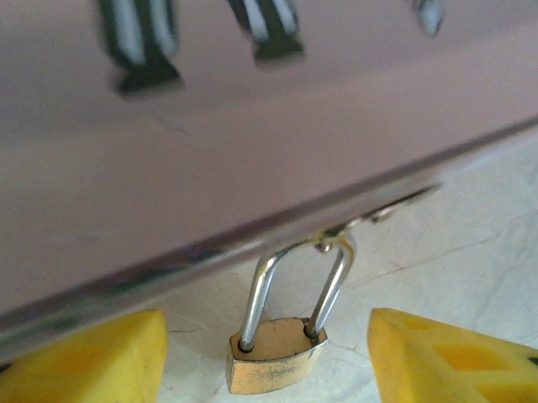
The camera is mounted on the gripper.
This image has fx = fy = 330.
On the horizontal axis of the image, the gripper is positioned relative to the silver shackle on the left.
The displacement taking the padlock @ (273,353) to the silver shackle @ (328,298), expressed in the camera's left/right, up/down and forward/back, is 1.6 centimeters to the right, 1.6 centimeters up and 0.0 centimeters forward.
